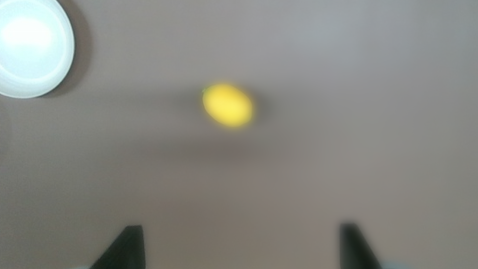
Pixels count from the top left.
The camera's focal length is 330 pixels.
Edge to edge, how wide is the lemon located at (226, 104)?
0.084m

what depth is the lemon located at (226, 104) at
0.537m

